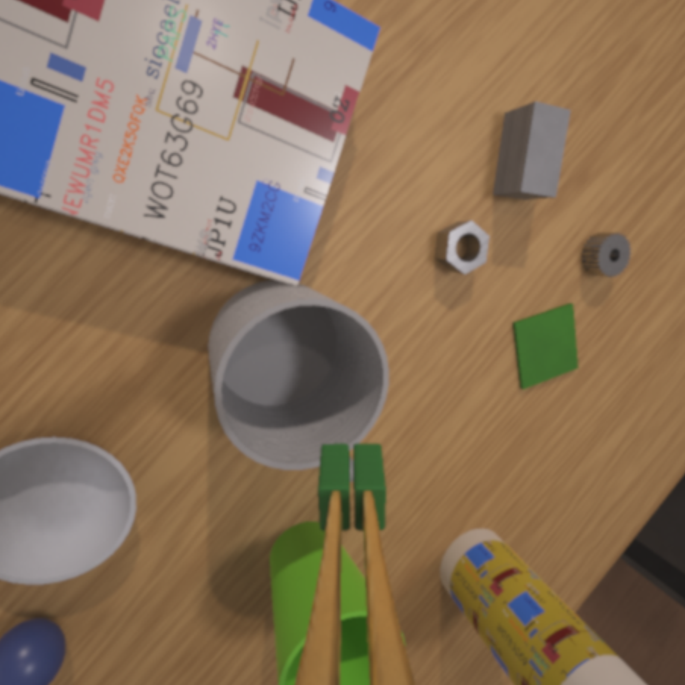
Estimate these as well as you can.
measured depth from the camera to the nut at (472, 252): 315 mm.
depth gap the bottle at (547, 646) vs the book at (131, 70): 91 mm.
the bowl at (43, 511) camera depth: 268 mm.
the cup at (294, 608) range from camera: 261 mm.
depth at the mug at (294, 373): 298 mm.
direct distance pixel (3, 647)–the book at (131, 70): 318 mm.
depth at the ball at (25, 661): 256 mm.
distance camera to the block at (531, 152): 286 mm.
